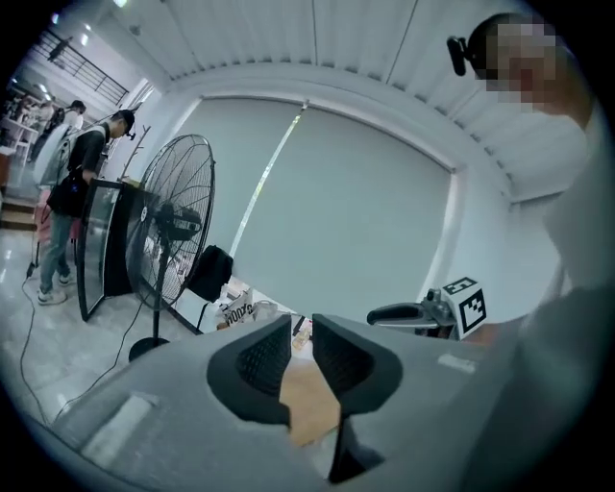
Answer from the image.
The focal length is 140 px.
lens-to-spot at (209, 135) distance: 4.3ft
est. distance the spot at (280, 300) to the spot at (209, 135): 6.8ft
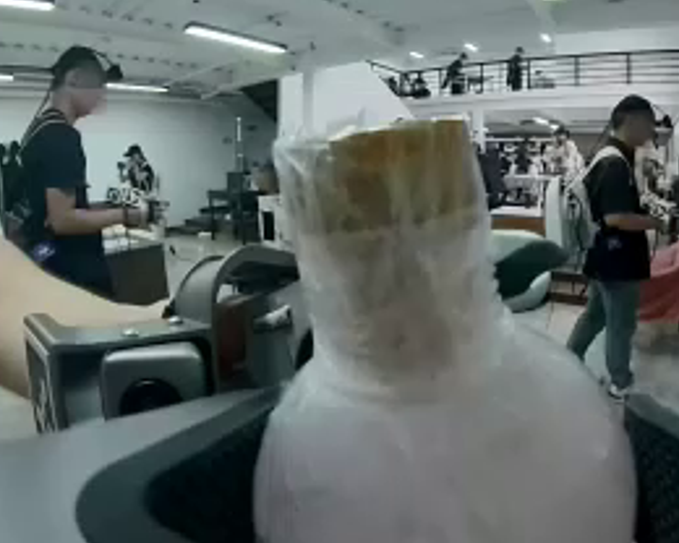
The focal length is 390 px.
lens-to-spot at (223, 228) distance: 19.8ft
est. distance the spot at (489, 121) to the spot at (507, 223): 5.5ft
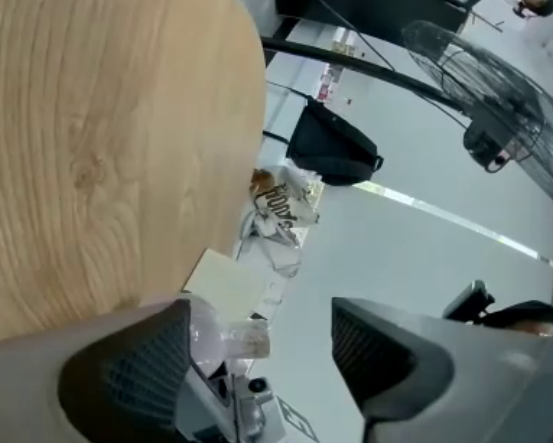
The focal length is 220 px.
lens-to-spot at (340, 241) distance: 3.7ft
est. distance the spot at (340, 241) to the spot at (316, 158): 1.5ft
